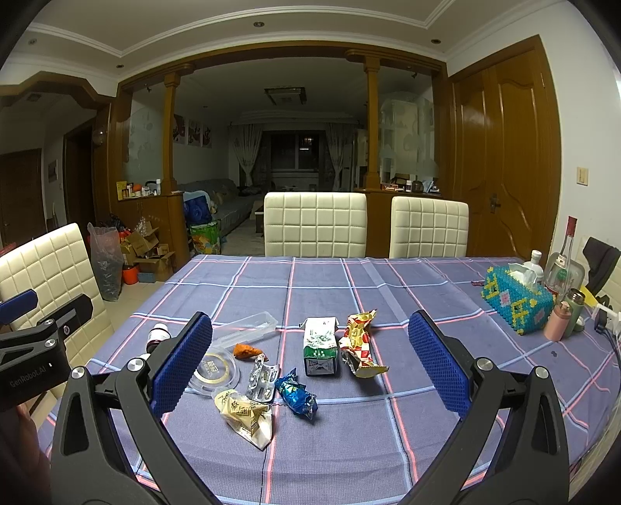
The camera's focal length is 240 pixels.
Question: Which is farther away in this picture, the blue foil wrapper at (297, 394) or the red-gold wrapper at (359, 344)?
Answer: red-gold wrapper

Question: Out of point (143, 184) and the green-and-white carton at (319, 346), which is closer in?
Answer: green-and-white carton at (319, 346)

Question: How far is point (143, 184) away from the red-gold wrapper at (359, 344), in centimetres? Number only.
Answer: 293.7

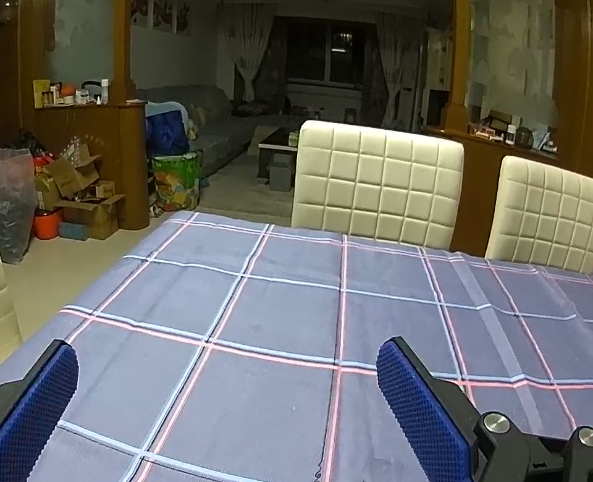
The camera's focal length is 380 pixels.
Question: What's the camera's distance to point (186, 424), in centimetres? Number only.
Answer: 30.8

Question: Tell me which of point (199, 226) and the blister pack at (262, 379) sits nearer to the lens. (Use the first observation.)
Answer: blister pack at (262, 379)

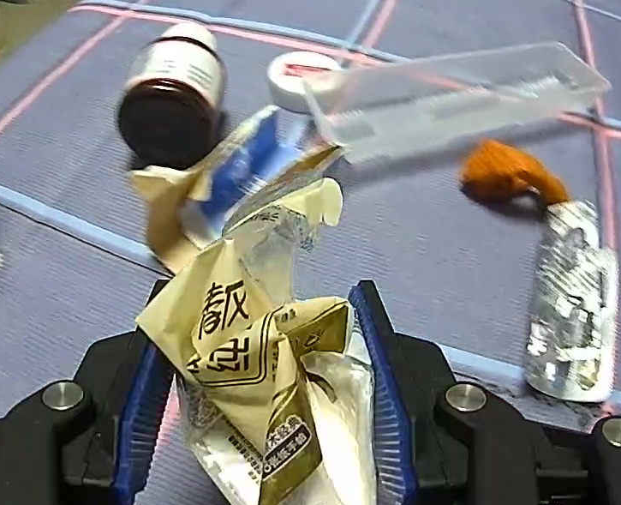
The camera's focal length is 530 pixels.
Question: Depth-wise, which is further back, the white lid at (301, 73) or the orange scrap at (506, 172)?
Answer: white lid

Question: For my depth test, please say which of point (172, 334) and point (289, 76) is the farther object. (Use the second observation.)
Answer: point (289, 76)

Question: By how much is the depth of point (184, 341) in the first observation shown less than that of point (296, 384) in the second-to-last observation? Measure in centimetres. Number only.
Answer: 29.0

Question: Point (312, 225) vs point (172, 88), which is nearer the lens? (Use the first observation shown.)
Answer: point (312, 225)

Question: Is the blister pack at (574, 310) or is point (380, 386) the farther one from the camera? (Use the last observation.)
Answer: blister pack at (574, 310)

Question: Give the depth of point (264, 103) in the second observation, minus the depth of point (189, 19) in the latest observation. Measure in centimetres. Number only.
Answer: 504.8

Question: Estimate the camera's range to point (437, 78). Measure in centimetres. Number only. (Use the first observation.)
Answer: 177.5

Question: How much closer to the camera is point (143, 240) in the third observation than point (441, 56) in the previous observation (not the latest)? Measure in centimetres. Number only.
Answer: 399.8

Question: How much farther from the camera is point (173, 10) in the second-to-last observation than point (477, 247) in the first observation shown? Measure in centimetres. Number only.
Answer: 229.2

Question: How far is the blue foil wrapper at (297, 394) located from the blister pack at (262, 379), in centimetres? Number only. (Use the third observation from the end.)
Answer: 7.5

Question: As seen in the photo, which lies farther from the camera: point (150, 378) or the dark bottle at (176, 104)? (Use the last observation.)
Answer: dark bottle at (176, 104)

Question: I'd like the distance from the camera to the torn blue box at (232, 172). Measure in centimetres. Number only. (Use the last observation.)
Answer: 19.9

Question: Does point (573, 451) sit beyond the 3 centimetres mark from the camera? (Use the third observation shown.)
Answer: Yes

